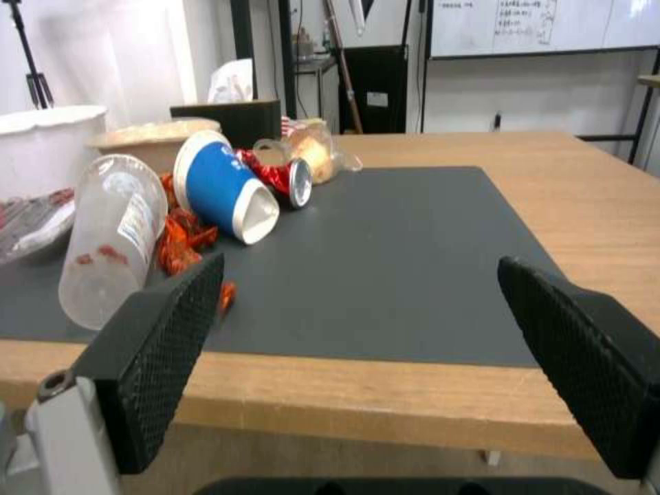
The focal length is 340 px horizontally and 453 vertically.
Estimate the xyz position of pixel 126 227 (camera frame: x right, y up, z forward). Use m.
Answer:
(-0.177, 0.013, 0.283)

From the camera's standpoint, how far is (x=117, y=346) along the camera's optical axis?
6.6 cm

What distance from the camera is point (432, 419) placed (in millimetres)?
190

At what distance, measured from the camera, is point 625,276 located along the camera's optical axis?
0.28 m

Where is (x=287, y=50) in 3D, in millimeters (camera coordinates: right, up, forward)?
(-176, 588, 1312)

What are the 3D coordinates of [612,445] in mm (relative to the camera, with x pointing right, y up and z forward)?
(64, -34, 75)

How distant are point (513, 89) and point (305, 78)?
5.934ft

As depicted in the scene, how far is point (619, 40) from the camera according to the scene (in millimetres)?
2220

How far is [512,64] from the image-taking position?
254.8 centimetres

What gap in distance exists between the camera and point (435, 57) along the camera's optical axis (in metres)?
2.31

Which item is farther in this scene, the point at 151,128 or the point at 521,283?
the point at 151,128

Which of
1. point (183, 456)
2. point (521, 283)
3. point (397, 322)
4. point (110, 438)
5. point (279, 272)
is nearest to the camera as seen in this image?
point (110, 438)

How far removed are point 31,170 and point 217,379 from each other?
510mm

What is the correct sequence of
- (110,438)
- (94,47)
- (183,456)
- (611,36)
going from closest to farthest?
(110,438), (94,47), (183,456), (611,36)

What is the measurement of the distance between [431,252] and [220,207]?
0.749ft

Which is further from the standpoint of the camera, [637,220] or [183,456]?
[183,456]

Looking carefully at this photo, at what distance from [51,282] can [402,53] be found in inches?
98.86

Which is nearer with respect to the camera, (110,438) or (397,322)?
(110,438)

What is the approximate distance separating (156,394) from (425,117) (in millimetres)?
2914

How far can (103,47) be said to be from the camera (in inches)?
31.09

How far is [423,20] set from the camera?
236.3 centimetres

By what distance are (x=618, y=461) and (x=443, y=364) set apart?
146 mm

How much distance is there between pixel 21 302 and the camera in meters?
0.31
